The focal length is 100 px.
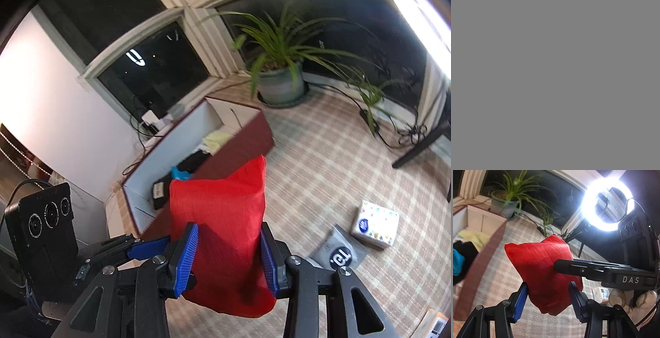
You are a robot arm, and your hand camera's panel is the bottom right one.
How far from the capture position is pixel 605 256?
0.785 meters

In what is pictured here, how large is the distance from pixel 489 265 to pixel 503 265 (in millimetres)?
48

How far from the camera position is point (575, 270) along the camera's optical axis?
9.7 cm

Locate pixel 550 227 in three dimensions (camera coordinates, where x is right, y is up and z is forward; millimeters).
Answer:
(-36, 168, 572)

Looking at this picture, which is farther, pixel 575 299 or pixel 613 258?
pixel 613 258

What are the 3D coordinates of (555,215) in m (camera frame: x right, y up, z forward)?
(-0.002, 0.226, 0.530)

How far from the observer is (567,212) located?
21.05 inches

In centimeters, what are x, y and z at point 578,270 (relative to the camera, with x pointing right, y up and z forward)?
(2.3, -1.7, 9.6)

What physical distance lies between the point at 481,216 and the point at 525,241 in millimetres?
216

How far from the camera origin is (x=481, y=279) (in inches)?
7.44

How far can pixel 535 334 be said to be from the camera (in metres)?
0.183

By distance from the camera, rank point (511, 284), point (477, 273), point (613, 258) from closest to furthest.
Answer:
point (477, 273)
point (511, 284)
point (613, 258)

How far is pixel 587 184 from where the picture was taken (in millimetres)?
364

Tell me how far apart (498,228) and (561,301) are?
22.8 cm

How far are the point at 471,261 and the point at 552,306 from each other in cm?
22.3

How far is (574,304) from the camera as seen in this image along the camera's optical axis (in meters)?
0.084

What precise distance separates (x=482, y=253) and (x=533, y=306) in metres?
0.198

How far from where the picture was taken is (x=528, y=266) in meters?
0.100

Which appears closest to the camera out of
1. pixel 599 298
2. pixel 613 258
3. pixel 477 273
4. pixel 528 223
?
pixel 477 273

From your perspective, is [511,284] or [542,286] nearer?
[542,286]

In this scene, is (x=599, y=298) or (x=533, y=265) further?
(x=599, y=298)

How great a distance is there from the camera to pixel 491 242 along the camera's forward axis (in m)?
0.195

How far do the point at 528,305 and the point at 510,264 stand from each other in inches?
5.62
